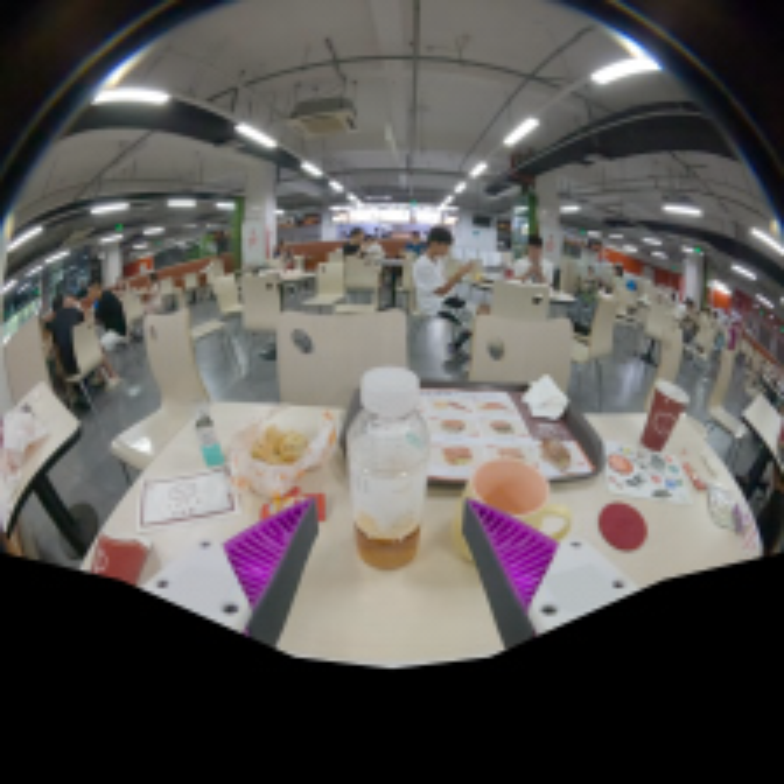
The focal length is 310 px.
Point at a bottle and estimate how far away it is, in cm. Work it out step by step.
Location: (386, 442)
Edges: (351, 469), (425, 469)
Size in pixels = 425 - 351 = 74 px
Actual size ~ 5.6 cm
Depth = focal length * actual size / size in pixels = 310 * 5.6 / 74 = 23.5 cm
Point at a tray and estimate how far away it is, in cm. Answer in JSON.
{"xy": [582, 428], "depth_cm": 46.5}
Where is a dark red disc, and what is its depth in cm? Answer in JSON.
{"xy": [621, 526], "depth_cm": 29.1}
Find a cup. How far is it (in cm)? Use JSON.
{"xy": [516, 488], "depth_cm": 30.8}
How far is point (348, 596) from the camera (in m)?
0.25
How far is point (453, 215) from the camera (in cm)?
688.4
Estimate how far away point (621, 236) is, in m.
5.46
